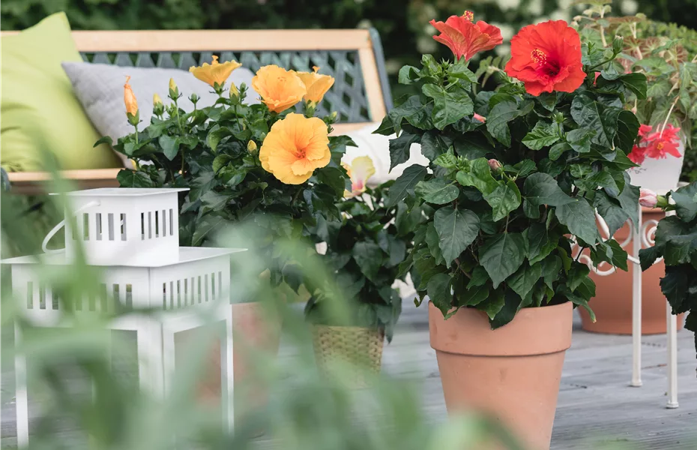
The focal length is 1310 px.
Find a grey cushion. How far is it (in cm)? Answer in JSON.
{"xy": [143, 85], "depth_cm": 304.1}
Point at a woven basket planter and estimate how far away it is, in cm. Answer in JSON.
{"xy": [348, 352], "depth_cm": 240.5}
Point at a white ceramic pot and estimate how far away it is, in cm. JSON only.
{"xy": [659, 172], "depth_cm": 263.3}
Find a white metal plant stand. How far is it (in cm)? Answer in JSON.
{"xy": [638, 242], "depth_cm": 249.6}
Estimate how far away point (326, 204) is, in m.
2.24
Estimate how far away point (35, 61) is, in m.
3.02
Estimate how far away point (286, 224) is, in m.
2.18
